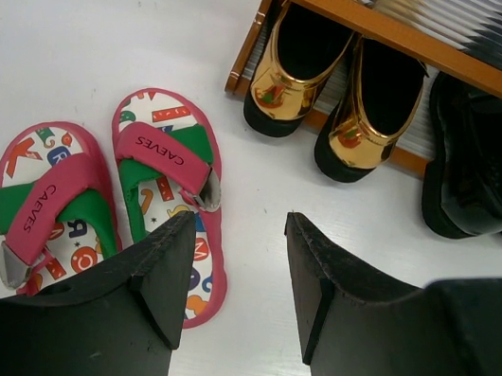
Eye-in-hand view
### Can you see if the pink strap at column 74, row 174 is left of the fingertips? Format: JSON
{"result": true}

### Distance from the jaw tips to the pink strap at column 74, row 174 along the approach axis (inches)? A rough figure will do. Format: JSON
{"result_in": 5}

